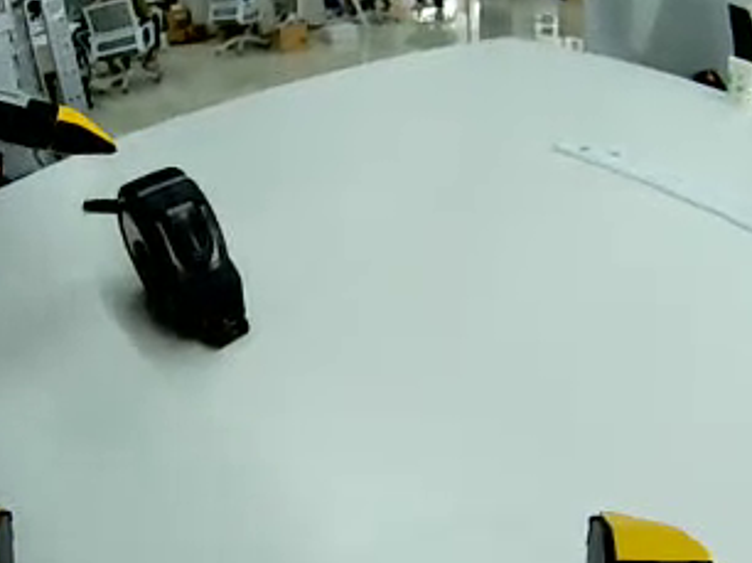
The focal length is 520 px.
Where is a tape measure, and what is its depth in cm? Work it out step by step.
Location: (180, 254)
Opposite edges: (131, 180), (233, 340)
Span in the image = sqrt((233 - 131)^2 + (340 - 180)^2) = 190 px
Real span: about 10.9 cm
Distance from the camera = focal length * real span / span in the image = 520 * 10.9 / 190 = 29.8 cm
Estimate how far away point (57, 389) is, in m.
0.27
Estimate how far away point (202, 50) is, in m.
4.81
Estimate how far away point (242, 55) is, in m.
4.43
